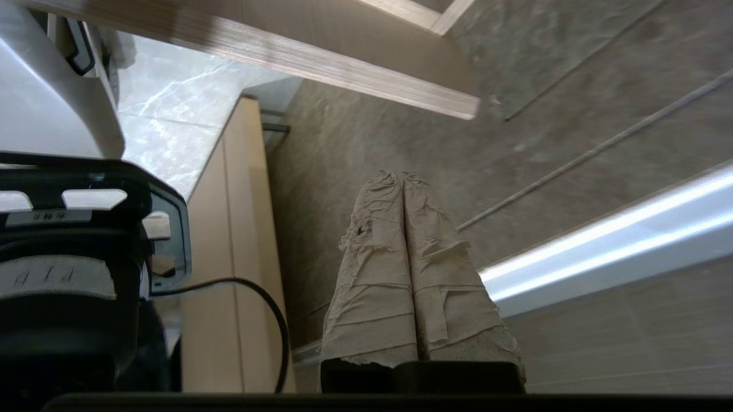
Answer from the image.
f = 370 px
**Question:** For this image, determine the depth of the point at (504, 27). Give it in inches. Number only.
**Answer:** 16.9

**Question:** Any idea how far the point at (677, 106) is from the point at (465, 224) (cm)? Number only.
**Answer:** 24.6

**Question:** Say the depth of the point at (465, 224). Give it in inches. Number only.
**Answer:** 18.9

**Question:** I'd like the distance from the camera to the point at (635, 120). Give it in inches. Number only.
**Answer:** 12.6

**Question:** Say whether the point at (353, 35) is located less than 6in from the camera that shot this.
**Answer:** no

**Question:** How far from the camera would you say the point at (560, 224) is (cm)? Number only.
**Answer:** 37.7

